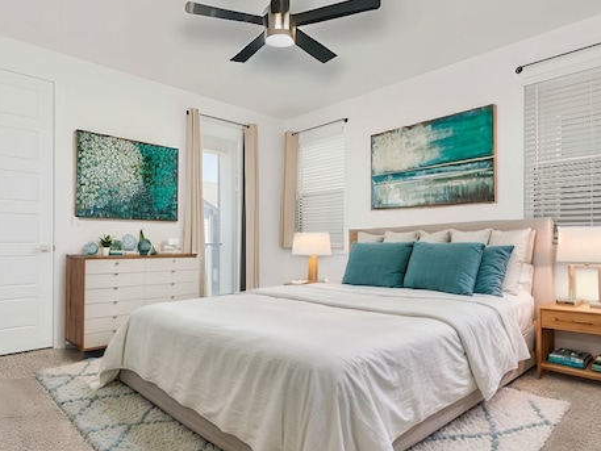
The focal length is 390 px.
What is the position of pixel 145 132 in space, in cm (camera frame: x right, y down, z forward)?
(-169, -101, 410)

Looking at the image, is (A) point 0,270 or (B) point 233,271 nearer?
(A) point 0,270

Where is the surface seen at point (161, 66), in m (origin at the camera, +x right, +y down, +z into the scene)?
(-1.41, -1.59, 3.84)

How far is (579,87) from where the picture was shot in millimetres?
3304

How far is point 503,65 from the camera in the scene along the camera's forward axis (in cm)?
369

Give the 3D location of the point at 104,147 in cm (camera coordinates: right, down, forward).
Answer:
(-197, -77, 375)

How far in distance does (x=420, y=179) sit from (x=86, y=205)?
3353 mm

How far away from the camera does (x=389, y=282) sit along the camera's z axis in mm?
3308

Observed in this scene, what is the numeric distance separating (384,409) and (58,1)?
3422mm

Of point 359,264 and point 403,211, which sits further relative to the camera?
point 403,211

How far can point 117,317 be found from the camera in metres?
3.36

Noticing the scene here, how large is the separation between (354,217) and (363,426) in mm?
3478

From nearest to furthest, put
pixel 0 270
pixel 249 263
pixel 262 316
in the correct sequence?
1. pixel 262 316
2. pixel 0 270
3. pixel 249 263

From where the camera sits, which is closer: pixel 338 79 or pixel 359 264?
pixel 359 264

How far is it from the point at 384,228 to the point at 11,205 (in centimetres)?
362

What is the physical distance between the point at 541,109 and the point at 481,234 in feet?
3.79

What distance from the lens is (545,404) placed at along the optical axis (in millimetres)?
2436

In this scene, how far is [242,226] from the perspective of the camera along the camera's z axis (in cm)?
511

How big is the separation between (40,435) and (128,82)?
3.40 meters

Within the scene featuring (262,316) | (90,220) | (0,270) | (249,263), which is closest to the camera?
(262,316)

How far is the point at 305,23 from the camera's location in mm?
2544

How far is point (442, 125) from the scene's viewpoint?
3.99 meters

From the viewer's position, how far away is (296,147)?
17.7ft
